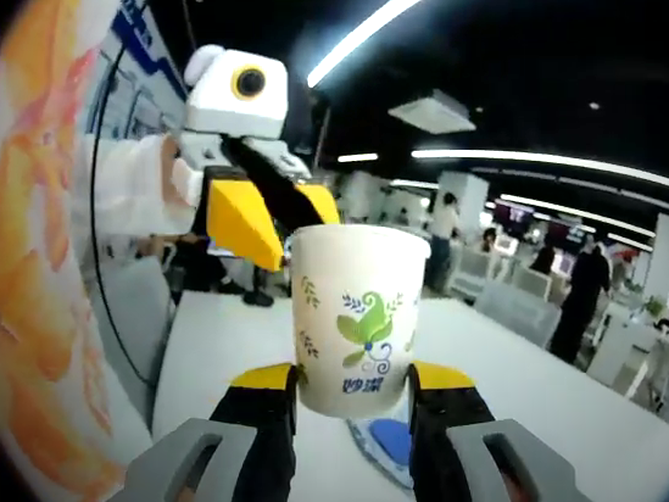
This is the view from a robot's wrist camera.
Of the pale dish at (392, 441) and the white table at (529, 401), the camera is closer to the pale dish.
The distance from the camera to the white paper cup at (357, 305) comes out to 0.087m.
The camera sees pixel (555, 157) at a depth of 2.664m.
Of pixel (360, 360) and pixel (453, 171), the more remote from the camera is pixel (453, 171).
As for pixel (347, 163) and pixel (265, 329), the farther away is pixel (347, 163).
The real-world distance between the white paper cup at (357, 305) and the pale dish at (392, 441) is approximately 0.392m.
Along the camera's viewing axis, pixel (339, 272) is 0.087m out.
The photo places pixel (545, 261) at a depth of 2.026m.
